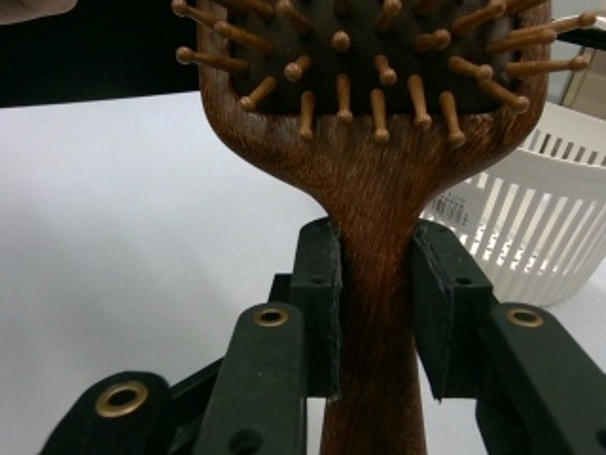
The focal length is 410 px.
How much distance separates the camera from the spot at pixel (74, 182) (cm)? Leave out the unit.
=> 33.4
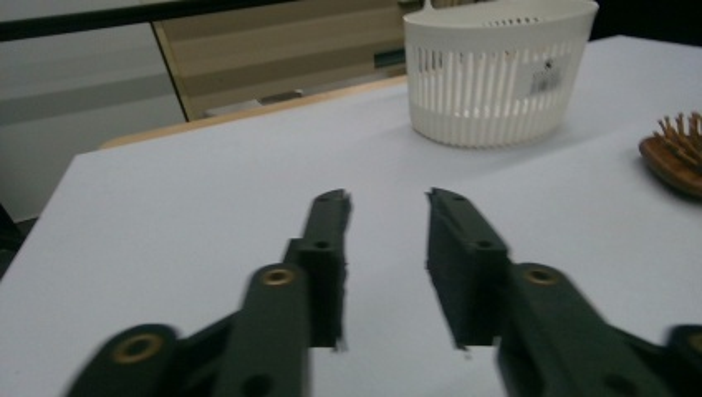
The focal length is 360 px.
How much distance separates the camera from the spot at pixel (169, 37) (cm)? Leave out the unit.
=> 121.1
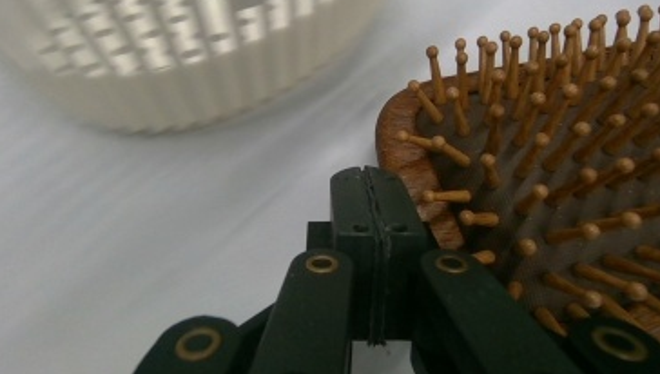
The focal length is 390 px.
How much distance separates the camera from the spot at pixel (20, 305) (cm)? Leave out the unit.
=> 10.0
